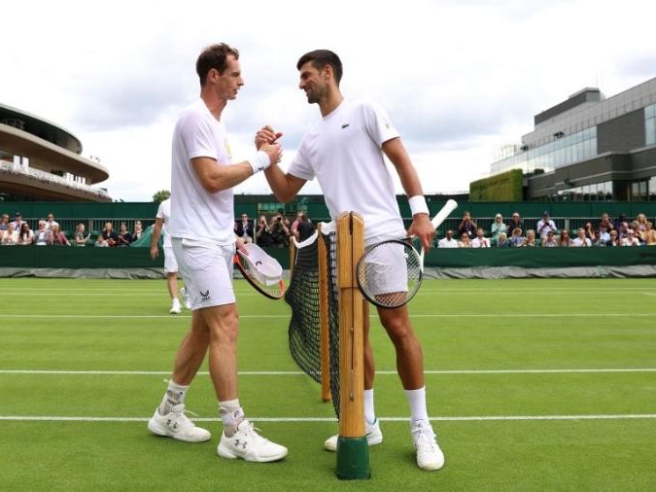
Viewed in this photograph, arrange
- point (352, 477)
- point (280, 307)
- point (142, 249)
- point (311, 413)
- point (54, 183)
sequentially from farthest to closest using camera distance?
point (54, 183) > point (142, 249) > point (280, 307) > point (311, 413) > point (352, 477)

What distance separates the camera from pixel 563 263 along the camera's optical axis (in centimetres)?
2020

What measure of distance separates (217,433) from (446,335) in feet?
15.8

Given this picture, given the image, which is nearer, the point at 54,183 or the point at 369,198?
the point at 369,198

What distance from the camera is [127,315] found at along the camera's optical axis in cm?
1081

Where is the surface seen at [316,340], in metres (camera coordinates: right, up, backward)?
(-0.11, -0.85, -6.16)

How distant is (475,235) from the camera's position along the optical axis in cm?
2208

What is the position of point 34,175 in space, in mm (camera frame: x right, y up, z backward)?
(-28322, 6804, -65102)

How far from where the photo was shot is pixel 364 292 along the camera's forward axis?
3.51 m

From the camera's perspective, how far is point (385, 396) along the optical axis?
17.9 ft

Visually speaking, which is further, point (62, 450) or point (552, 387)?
point (552, 387)

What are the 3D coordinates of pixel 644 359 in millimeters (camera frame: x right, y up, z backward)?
(3179, -1138, -7069)

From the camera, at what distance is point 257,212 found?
88.1ft

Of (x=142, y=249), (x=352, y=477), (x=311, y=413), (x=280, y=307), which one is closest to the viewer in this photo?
(x=352, y=477)

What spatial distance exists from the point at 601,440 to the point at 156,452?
269cm

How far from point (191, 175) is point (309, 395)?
233cm

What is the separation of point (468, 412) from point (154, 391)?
251 cm

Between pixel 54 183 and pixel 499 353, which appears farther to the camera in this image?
pixel 54 183

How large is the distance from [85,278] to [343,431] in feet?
57.2

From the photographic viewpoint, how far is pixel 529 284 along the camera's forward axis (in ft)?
58.8

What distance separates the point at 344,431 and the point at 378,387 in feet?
7.54

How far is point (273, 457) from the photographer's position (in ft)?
12.5

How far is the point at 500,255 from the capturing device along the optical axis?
20119 millimetres
